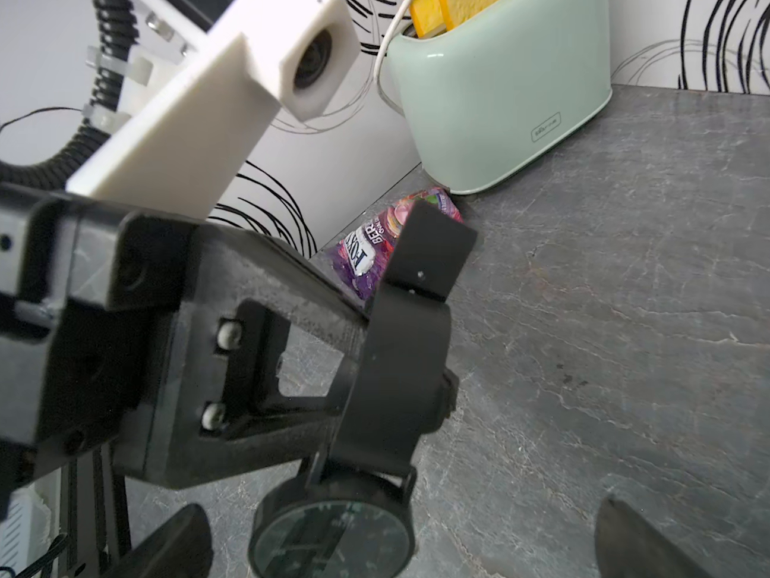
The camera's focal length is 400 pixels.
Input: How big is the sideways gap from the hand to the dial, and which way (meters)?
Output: 0.02 metres to the left.
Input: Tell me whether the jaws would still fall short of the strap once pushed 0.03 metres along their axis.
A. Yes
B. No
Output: B.
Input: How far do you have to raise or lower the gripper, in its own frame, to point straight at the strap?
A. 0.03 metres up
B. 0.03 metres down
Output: A.
